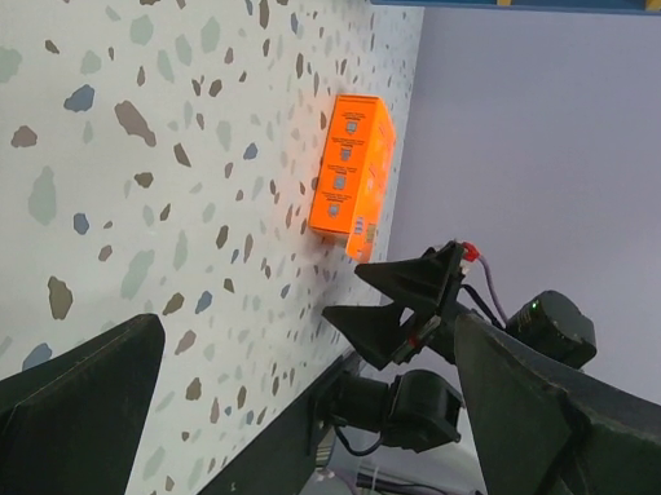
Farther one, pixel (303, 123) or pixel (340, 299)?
pixel (340, 299)
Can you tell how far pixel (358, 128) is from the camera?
approximately 18.4 inches
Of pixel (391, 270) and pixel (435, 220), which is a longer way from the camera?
pixel (435, 220)
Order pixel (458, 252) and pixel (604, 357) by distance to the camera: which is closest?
pixel (458, 252)
